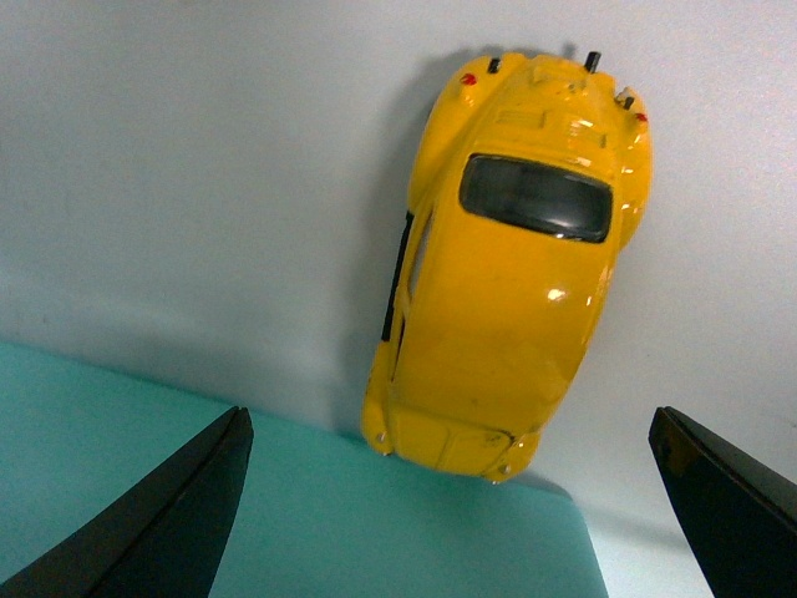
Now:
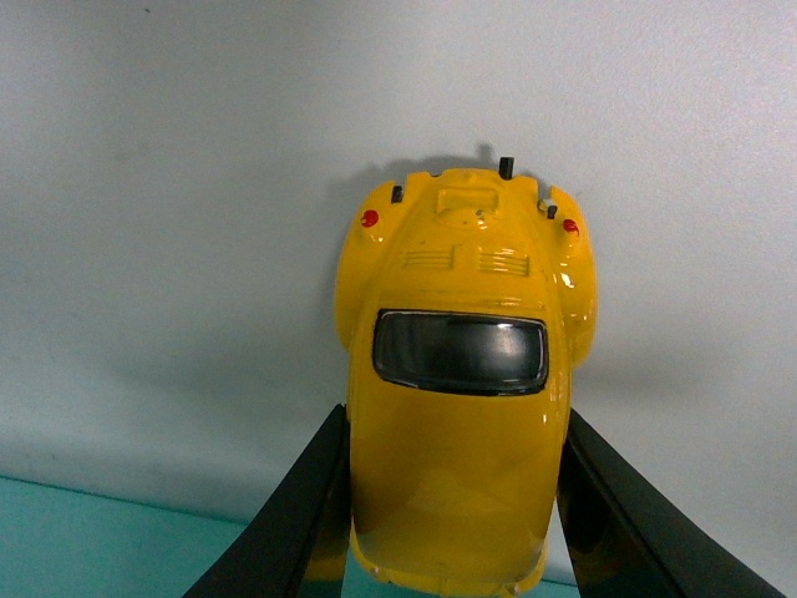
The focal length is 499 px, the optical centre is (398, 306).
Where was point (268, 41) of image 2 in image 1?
out of view
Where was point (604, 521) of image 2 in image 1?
on the gripper
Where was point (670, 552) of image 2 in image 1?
on the gripper
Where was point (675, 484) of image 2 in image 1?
[654, 400]
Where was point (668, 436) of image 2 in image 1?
[658, 353]
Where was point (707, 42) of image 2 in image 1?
out of view
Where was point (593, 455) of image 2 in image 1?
on the gripper
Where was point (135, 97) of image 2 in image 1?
out of view
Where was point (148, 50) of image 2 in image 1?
out of view
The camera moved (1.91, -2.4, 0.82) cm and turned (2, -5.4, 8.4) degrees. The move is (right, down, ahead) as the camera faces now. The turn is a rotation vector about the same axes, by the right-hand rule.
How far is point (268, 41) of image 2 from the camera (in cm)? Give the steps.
Match in image 1: out of view, so can't triangulate
Depth by eye ≈ 8.9 cm
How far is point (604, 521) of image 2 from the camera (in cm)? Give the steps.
Match in image 1: it moves with the camera, so can't triangulate
Depth by eye ≈ 7.4 cm
